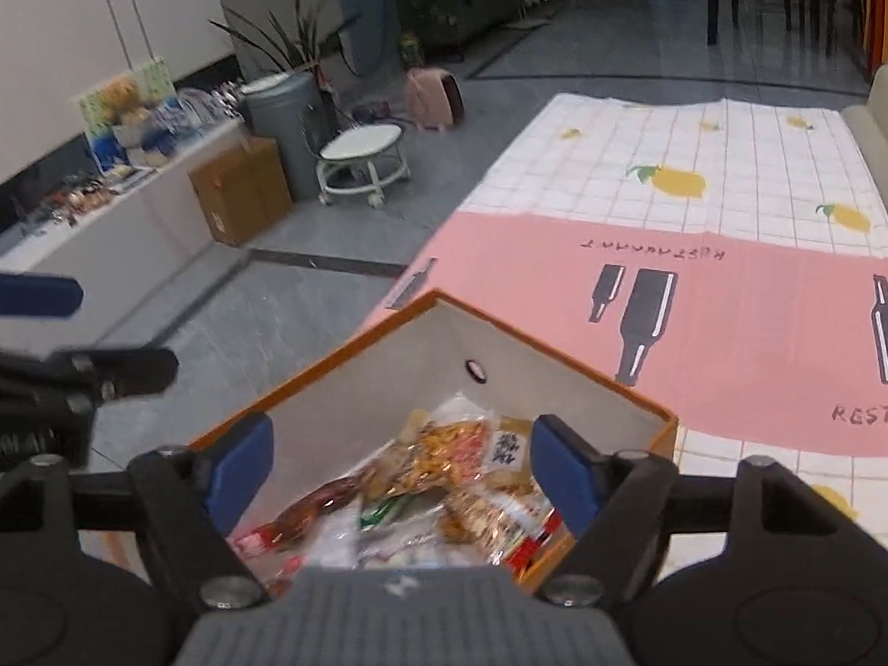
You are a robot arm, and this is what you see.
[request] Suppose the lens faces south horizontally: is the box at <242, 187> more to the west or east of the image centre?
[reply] east
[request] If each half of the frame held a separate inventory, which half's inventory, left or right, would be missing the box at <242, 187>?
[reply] right
